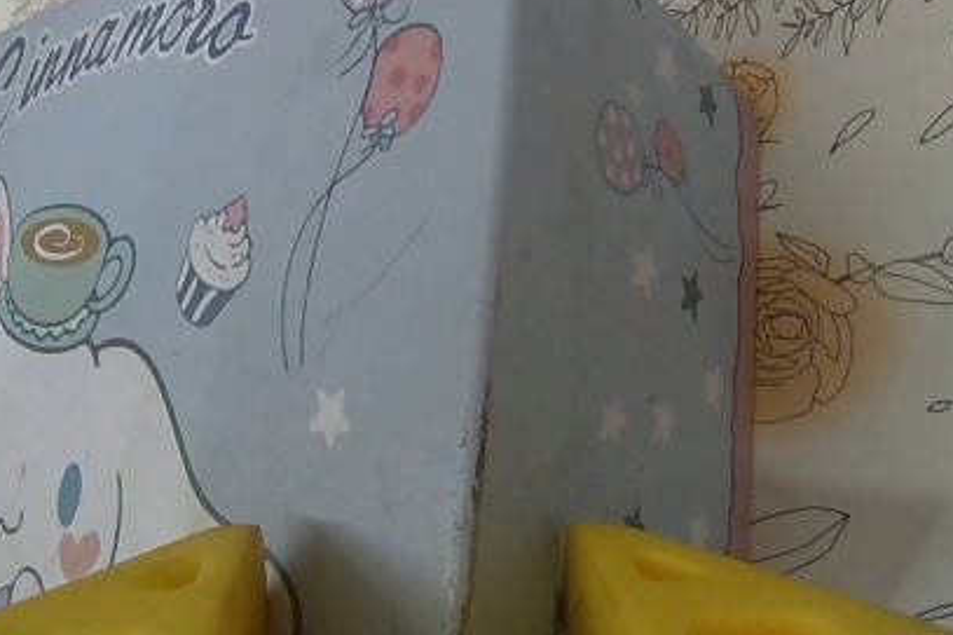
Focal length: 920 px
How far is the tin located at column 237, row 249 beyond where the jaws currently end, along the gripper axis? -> Around 2.8 centimeters.
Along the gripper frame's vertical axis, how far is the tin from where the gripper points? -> Up 2.3 centimeters.
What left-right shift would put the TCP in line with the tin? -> Left 2.1 centimeters.
